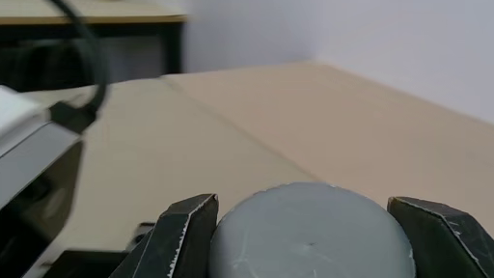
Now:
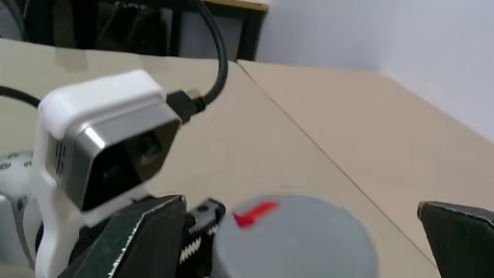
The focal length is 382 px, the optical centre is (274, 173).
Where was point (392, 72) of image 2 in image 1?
[325, 57]
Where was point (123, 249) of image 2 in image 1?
on the gripper
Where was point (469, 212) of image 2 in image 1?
on the gripper
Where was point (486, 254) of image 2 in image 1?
on the gripper
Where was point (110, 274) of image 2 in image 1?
on the gripper
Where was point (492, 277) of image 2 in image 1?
on the gripper
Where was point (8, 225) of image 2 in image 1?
out of view
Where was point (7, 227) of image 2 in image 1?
out of view
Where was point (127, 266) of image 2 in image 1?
on the gripper
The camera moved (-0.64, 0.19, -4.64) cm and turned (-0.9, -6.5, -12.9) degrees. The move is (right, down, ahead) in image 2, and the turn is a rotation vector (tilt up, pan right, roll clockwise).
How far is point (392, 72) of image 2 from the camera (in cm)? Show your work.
Match in image 1: (325, 57)
Lens distortion: small
Without the rotation = (325, 57) rotated by (0.9, 6.5, 12.9) degrees = (396, 67)
Parallax in y = 67 − 72 = -5 px, too small to triangulate
Estimated depth ≈ 86.4 cm
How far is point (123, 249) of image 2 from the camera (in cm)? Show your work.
Match in image 1: it moves with the camera, so can't triangulate
Estimated depth ≈ 6.8 cm
